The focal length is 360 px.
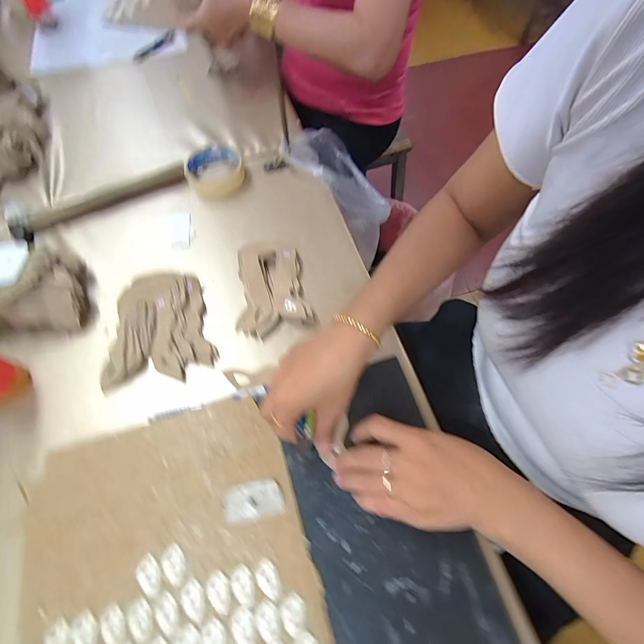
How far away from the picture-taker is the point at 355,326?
12.30 inches

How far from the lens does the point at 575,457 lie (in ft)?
0.732

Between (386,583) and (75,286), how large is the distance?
0.459 meters

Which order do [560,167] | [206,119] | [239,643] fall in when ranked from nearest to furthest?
[560,167]
[239,643]
[206,119]

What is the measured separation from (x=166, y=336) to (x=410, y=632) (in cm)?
37.1

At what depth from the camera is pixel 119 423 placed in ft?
1.271

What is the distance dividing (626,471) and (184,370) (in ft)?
1.291

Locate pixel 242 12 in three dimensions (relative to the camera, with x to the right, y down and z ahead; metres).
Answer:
(-0.123, -0.478, 0.559)

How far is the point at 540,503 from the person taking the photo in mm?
277

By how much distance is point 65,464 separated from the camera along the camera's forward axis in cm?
35.5

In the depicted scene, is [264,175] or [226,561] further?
[264,175]

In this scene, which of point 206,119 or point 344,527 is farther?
point 206,119

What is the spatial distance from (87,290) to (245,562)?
378mm

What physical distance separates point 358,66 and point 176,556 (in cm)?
66.7

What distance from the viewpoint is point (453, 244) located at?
35.5cm

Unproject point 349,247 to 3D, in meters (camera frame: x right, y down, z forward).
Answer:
(0.039, -0.106, 0.515)

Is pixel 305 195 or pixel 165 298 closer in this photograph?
pixel 165 298

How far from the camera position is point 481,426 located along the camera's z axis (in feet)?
1.260

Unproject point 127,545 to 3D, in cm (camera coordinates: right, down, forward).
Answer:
(-17.1, 19.7, 31.9)

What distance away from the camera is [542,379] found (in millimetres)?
240

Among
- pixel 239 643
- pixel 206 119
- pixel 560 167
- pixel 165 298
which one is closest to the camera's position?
pixel 560 167

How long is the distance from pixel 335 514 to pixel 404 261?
0.811ft

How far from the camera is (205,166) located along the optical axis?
0.571 m
